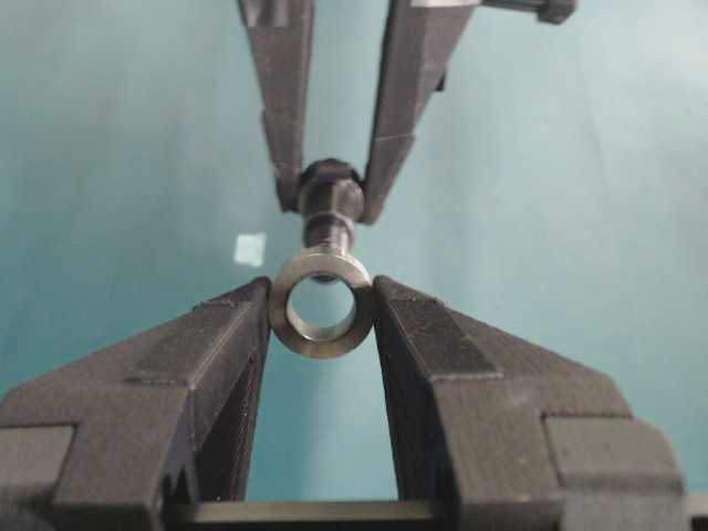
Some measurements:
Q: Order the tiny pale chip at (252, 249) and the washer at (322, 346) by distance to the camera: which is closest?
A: the washer
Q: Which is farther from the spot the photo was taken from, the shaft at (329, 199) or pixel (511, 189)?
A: pixel (511, 189)
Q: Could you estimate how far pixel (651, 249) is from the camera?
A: 37.1 cm
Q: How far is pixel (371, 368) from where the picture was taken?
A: 29.0 cm
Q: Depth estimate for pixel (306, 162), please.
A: 35.1 cm
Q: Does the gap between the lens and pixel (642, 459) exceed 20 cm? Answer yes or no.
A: no
